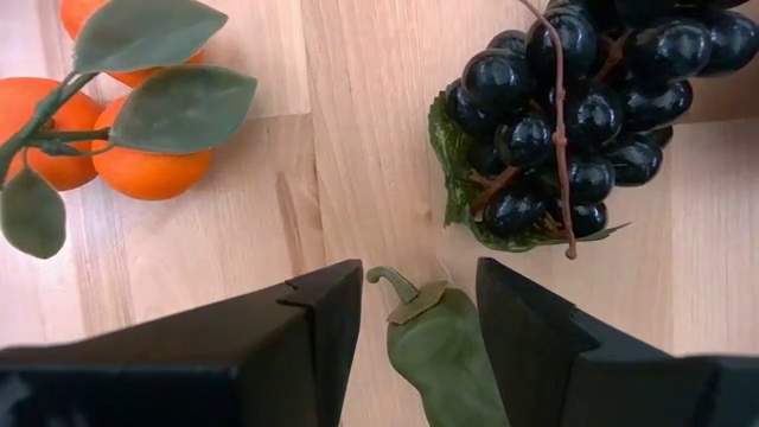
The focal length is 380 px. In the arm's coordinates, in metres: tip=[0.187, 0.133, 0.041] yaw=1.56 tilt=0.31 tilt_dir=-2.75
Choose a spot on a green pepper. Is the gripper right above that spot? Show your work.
Green pepper: pixel (435, 344)
Spot straight below the gripper: (421, 249)
Error right in the picture ≈ 0.005 m
Error up in the picture ≈ -0.029 m
Picture right, in the arm's axes = (cos(yaw), sin(yaw)) = (cos(1.56), sin(1.56)) = (0.011, 1.000)
Picture up, in the arm's axes = (-sin(yaw), cos(yaw)) = (-1.000, 0.011)
Move = error right * picture right + error up * picture up = 0.005 * (0.011, 1.000) + (-0.029) * (-1.000, 0.011) = (0.029, 0.005) m
Target = tip + move = (0.187, 0.133) + (0.029, 0.005) = (0.216, 0.138) m
Distance to move = sqrt(0.029^2 + 0.005^2) = 0.029 m
Lined up (within 0.02 m)? 0.029 >= 0.02, so no
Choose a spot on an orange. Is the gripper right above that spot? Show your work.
Orange: pixel (69, 172)
Spot straight below the gripper: (421, 249)
Error right in the picture ≈ -0.138 m
Error up in the picture ≈ 0.032 m
Picture right, in the arm's axes = (cos(yaw), sin(yaw)) = (cos(1.56), sin(1.56)) = (0.011, 1.000)
Picture up, in the arm's axes = (-sin(yaw), cos(yaw)) = (-1.000, 0.011)
Move = error right * picture right + error up * picture up = -0.138 * (0.011, 1.000) + 0.032 * (-1.000, 0.011) = (-0.034, -0.138) m
Target = tip + move = (0.187, 0.133) + (-0.034, -0.138) = (0.153, -0.005) m
Distance to move = sqrt((-0.034)^2 + (-0.138)^2) = 0.142 m
Lined up (within 0.02 m)? 0.142 >= 0.02, so no
